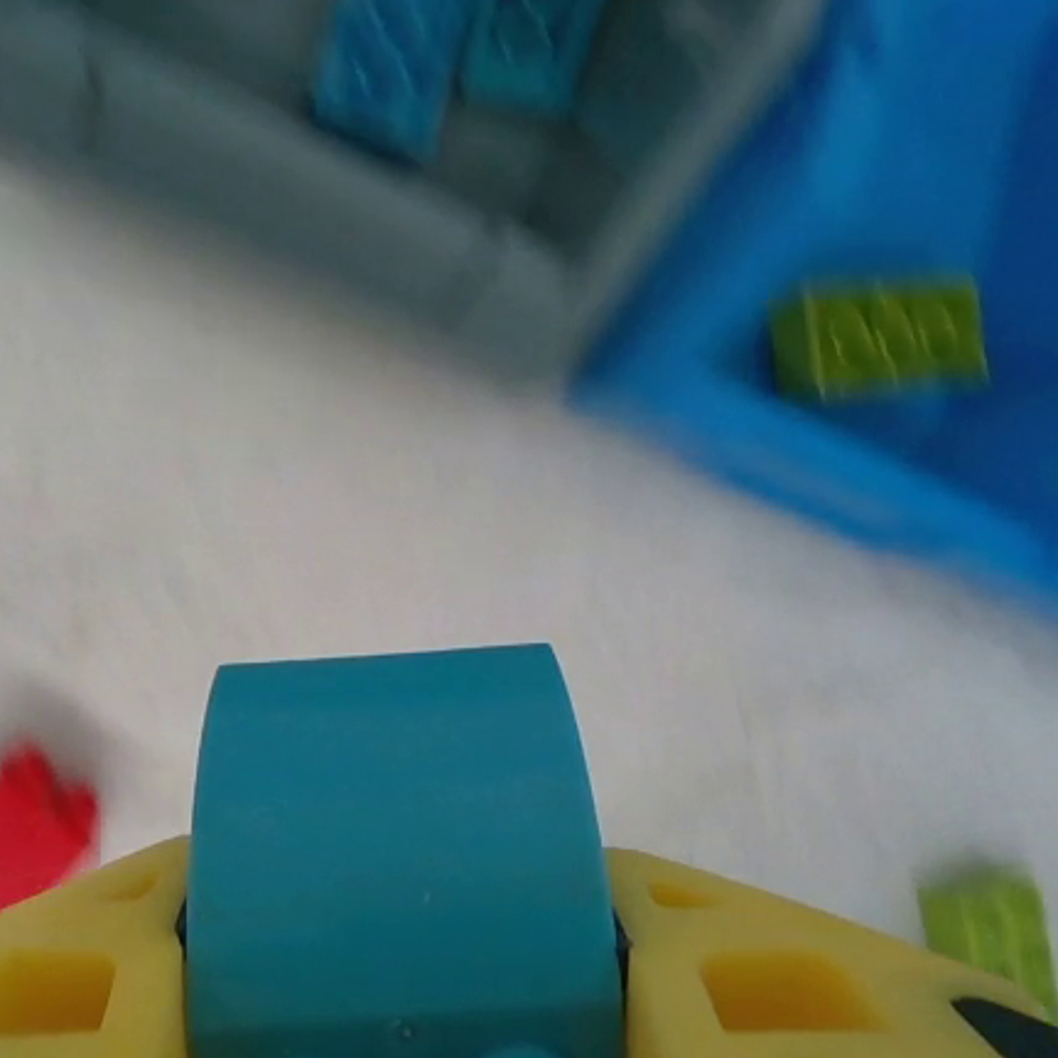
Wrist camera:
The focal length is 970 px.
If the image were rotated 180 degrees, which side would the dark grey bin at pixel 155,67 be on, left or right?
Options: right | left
right
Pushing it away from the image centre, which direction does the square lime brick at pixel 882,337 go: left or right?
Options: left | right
right
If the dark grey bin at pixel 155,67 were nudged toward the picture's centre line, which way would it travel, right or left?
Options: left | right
right
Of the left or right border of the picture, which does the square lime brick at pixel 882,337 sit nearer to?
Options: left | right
right
